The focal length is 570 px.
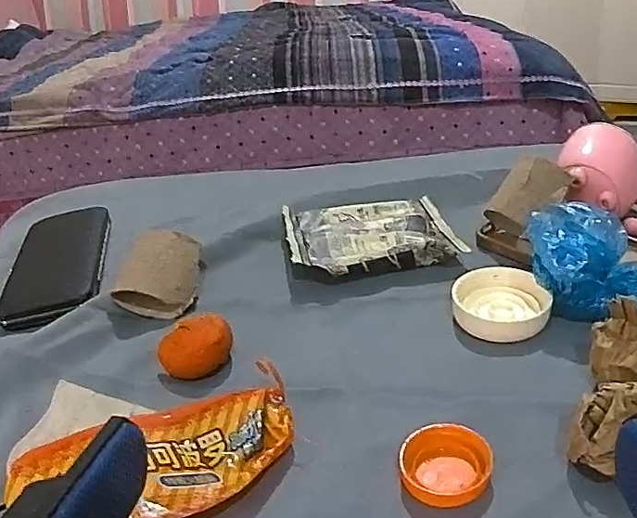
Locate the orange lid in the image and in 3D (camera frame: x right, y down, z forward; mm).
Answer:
[443, 461], at (55, 91, 241)

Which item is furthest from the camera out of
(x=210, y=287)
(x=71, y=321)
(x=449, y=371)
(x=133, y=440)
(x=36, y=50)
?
(x=36, y=50)

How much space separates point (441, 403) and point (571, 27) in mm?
2593

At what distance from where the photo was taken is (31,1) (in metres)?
2.75

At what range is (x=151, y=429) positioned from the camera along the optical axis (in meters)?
0.25

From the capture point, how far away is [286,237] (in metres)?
0.41

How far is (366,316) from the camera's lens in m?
0.35

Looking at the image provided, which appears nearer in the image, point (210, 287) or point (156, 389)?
point (156, 389)

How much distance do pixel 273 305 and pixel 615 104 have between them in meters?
2.69

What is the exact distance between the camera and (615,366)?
9.72 inches

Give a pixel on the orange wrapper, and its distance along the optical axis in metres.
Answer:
(191,459), 0.244 metres

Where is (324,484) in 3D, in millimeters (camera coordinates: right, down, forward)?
(1, 99, 239)

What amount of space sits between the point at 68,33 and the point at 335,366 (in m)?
3.07

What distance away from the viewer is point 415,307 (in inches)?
13.93

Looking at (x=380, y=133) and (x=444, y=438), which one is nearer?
(x=444, y=438)

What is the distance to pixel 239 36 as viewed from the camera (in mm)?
1545

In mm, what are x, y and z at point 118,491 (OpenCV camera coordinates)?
(-37, 41, 92)

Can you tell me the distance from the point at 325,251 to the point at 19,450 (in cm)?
24.0

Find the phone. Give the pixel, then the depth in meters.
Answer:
[53,265], 0.414 meters

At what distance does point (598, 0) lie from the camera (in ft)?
7.39
